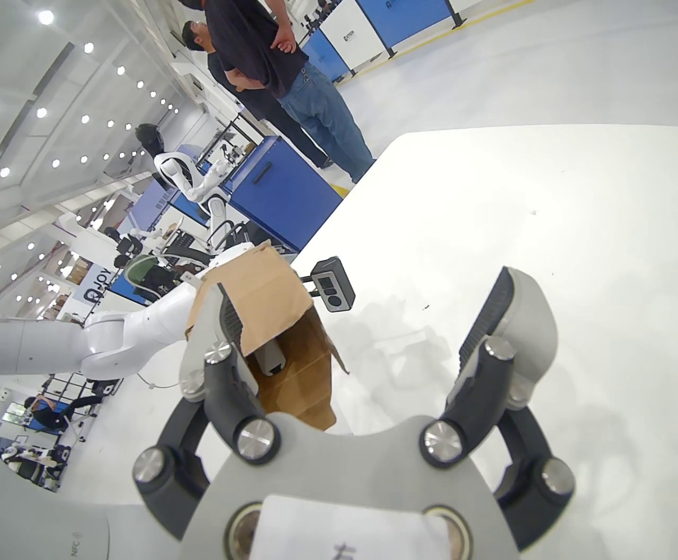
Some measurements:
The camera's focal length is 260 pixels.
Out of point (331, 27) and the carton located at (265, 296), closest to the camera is the carton located at (265, 296).
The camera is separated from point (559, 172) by 376 mm.
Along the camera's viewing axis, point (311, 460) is 53 mm out.
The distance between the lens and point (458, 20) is 2954 mm.
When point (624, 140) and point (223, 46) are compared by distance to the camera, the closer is point (624, 140).
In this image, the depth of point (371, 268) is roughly 527 mm.
